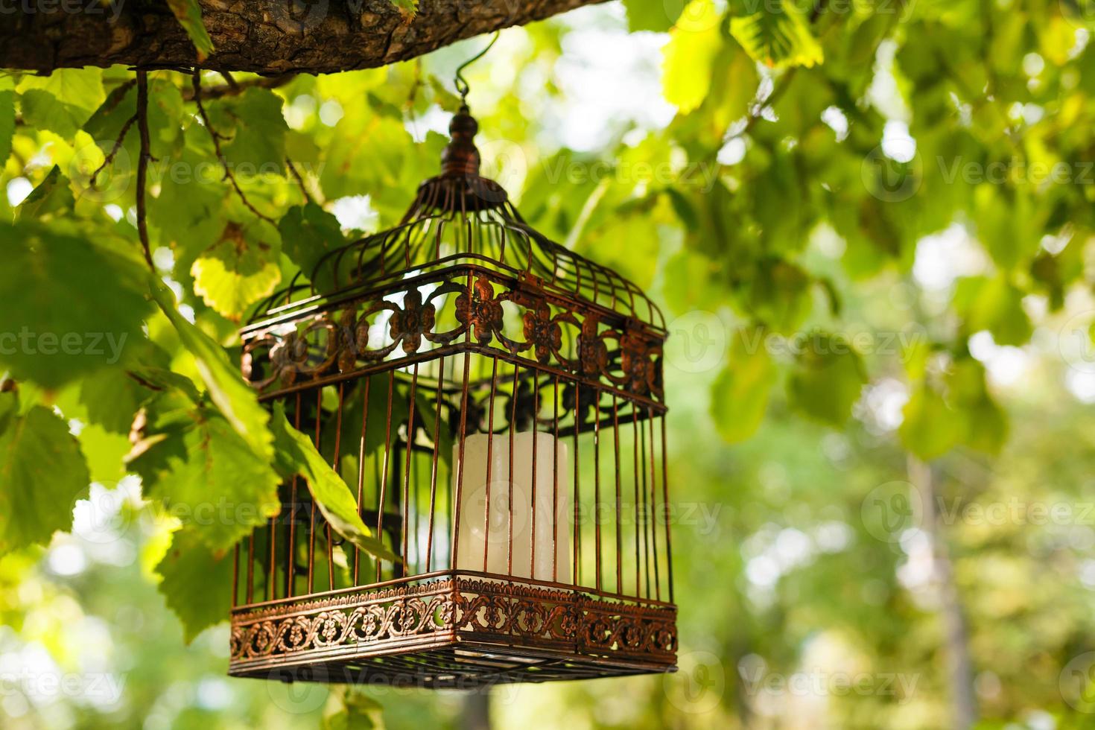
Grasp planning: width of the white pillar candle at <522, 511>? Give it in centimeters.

7.4 cm wide.

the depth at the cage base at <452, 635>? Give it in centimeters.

Somewhere near 88.6 cm.

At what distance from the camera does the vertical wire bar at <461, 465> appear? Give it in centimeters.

Estimated at 92.2 cm.

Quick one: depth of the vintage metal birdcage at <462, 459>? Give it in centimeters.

The camera is 99.4 cm from the vintage metal birdcage at <462, 459>.

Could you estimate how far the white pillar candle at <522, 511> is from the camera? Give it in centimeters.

It's about 100.7 cm away.

